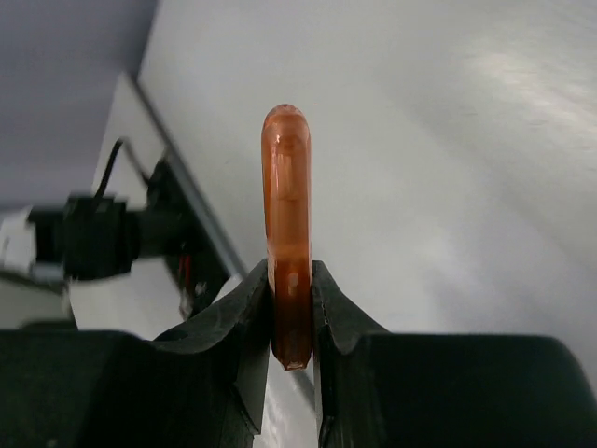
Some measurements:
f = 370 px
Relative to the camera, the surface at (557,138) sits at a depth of 0.18 m.
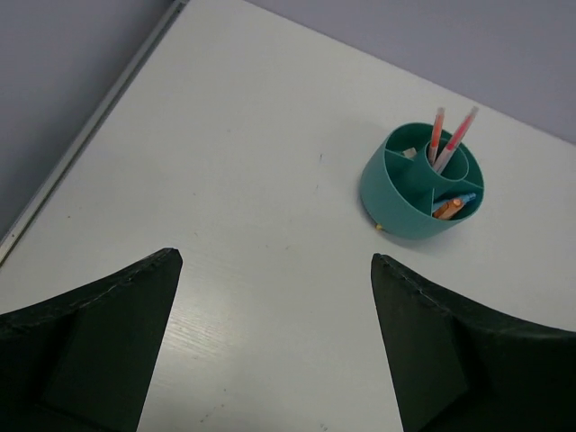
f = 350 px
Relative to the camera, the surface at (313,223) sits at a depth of 0.49 m.
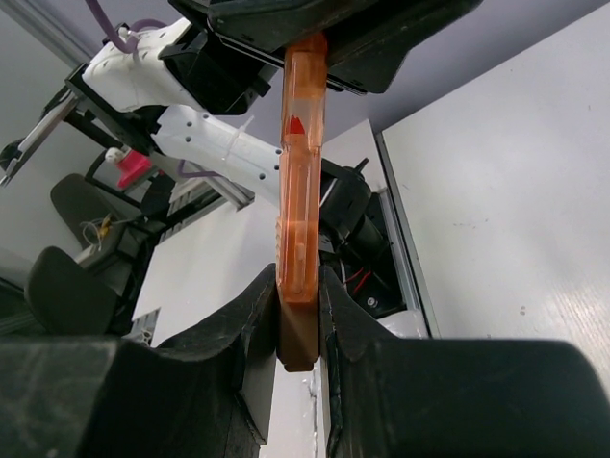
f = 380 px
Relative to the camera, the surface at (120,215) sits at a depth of 2.60 m.
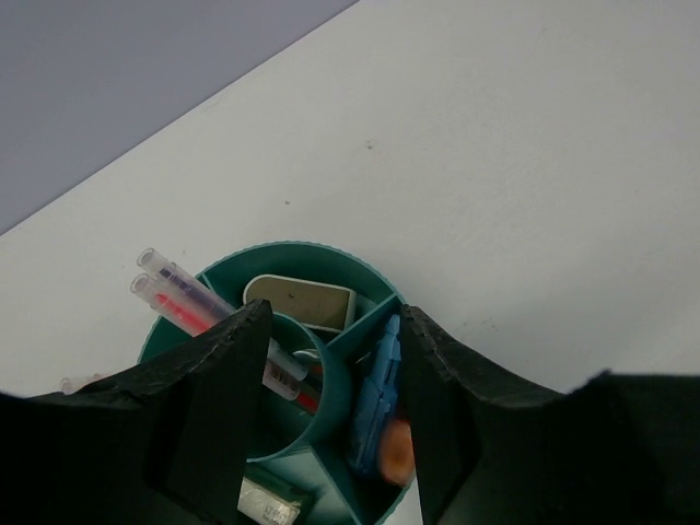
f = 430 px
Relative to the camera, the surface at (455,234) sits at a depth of 0.31 m.
